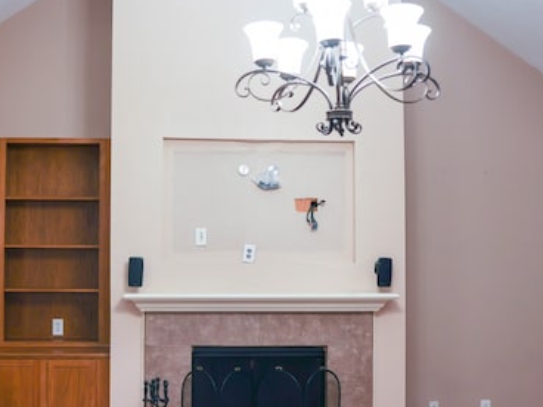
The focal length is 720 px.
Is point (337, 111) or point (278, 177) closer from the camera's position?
point (337, 111)

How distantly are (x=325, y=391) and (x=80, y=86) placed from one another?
9.16 feet

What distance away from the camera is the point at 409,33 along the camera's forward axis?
105 inches

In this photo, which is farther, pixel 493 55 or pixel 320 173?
pixel 493 55

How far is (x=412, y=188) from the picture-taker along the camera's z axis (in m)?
5.56

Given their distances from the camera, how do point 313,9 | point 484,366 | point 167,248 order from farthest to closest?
1. point 484,366
2. point 167,248
3. point 313,9

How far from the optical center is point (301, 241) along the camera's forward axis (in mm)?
4755

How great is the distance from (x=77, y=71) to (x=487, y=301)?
352cm

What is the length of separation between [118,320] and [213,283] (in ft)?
2.14

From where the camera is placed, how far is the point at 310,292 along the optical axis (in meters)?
4.74

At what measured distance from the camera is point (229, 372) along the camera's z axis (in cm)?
466

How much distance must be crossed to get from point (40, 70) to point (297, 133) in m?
2.01

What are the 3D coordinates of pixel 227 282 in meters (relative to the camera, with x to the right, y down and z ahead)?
(-0.28, 0.51, 4.68)

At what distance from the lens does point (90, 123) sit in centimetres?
525

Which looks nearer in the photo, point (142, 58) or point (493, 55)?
point (142, 58)

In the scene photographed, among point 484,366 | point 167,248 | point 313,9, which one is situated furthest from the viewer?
point 484,366

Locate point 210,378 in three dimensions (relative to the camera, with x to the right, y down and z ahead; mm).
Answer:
(-389, 1110, 4542)

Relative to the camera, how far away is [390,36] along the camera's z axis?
2.68m

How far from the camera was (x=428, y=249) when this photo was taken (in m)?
5.55

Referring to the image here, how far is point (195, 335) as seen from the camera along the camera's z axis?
15.1ft

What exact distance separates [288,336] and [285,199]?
0.89 meters

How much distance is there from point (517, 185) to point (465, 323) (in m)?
1.12

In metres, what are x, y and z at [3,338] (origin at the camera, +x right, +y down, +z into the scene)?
(-1.89, 0.95, 4.92)
